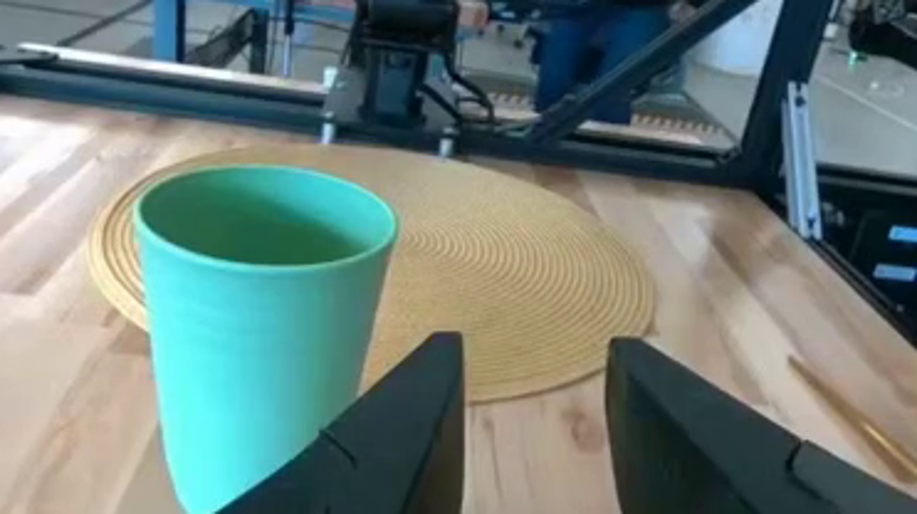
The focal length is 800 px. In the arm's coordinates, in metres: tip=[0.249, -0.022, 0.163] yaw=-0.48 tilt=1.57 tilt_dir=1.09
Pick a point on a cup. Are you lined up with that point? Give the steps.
Cup: at (265, 240)
Where the gripper would land, going straight down: below the image
Gap right in the image ≈ -0.086 m
Gap up in the image ≈ 0.211 m
Image right, in the arm's axes = (cos(yaw), sin(yaw)) = (cos(-0.48), sin(-0.48)) = (0.887, -0.462)
Image up, in the arm's axes = (-sin(yaw), cos(yaw)) = (0.462, 0.887)
Move = gap right × image right + gap up × image up = -0.086 × (0.887, -0.462) + 0.211 × (0.462, 0.887) = (0.021, 0.227) m
Target = tip + move = (0.249, -0.022) + (0.021, 0.227) = (0.270, 0.205) m
Length of the move = √(0.021² + 0.227²) = 0.228 m
Lined up (within 0.02 m)? 0.228 ≥ 0.02, so no
